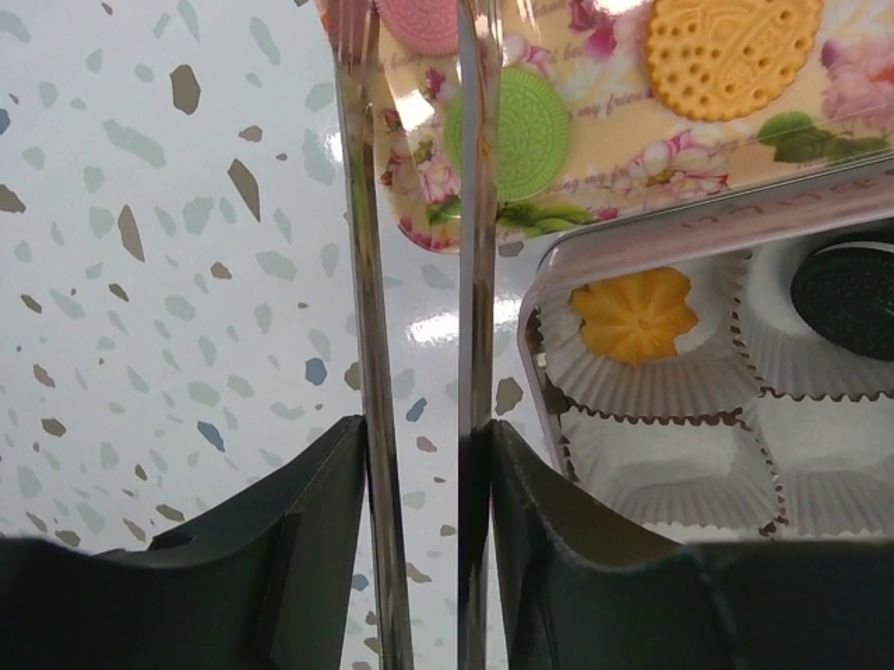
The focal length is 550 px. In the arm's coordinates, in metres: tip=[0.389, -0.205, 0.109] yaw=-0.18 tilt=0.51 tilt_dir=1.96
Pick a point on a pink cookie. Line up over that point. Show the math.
Pink cookie: pixel (421, 24)
Where the gripper would land: (496, 313)
Gap right in the picture ≈ -0.030 m
Gap up in the picture ≈ 0.106 m
Picture right, in the arm's axes = (cos(yaw), sin(yaw)) = (cos(-0.18), sin(-0.18)) = (0.984, -0.179)
Picture up, in the arm's axes = (-sin(yaw), cos(yaw)) = (0.179, 0.984)
Move = gap right · picture right + gap up · picture up = -0.030 · (0.984, -0.179) + 0.106 · (0.179, 0.984) = (-0.011, 0.110) m
New position = tip + move = (0.389, -0.205) + (-0.011, 0.110) = (0.378, -0.095) m
Distance to move = √((-0.011)² + 0.110²) = 0.111 m
Lined up before the move (within 0.02 m)? 0.111 ≥ 0.02, so no
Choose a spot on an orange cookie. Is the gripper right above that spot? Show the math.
Orange cookie: pixel (721, 56)
Where the gripper would land: (496, 313)
Gap right in the picture ≈ 0.068 m
Gap up in the picture ≈ 0.096 m
Picture right, in the arm's axes = (cos(yaw), sin(yaw)) = (cos(-0.18), sin(-0.18)) = (0.984, -0.179)
Picture up, in the arm's axes = (-sin(yaw), cos(yaw)) = (0.179, 0.984)
Move = gap right · picture right + gap up · picture up = 0.068 · (0.984, -0.179) + 0.096 · (0.179, 0.984) = (0.084, 0.082) m
New position = tip + move = (0.389, -0.205) + (0.084, 0.082) = (0.473, -0.123) m
Distance to move = √(0.084² + 0.082²) = 0.117 m
Lined up (within 0.02 m)? 0.117 ≥ 0.02, so no
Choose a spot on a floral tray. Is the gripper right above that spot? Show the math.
Floral tray: pixel (640, 159)
Where the gripper would land: (496, 313)
Gap right in the picture ≈ 0.049 m
Gap up in the picture ≈ 0.064 m
Picture right, in the arm's axes = (cos(yaw), sin(yaw)) = (cos(-0.18), sin(-0.18)) = (0.984, -0.179)
Picture up, in the arm's axes = (-sin(yaw), cos(yaw)) = (0.179, 0.984)
Move = gap right · picture right + gap up · picture up = 0.049 · (0.984, -0.179) + 0.064 · (0.179, 0.984) = (0.060, 0.054) m
New position = tip + move = (0.389, -0.205) + (0.060, 0.054) = (0.449, -0.151) m
Distance to move = √(0.060² + 0.054²) = 0.081 m
Lined up (within 0.02 m)? 0.081 ≥ 0.02, so no
